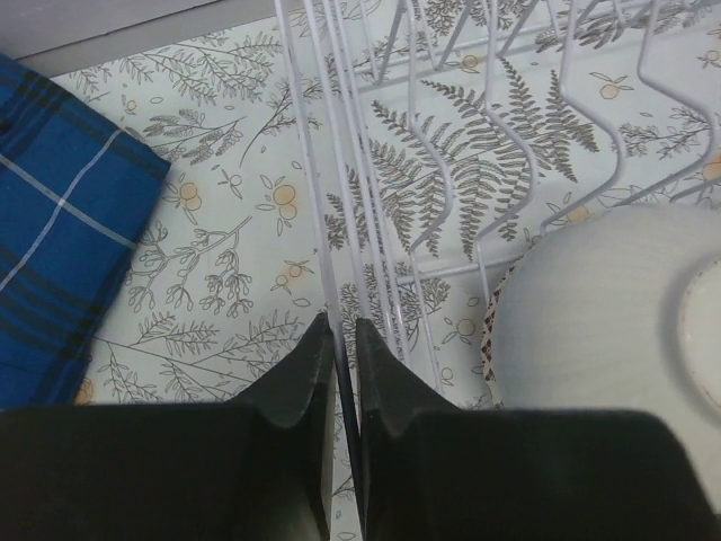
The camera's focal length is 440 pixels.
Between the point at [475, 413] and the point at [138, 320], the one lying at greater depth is the point at [138, 320].
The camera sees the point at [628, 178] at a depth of 8.8 inches.
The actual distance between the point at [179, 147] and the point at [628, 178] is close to 9.7 inches.
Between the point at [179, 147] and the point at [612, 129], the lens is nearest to the point at [612, 129].
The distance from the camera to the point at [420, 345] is 9.1 inches.
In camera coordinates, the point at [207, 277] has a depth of 9.8 inches.
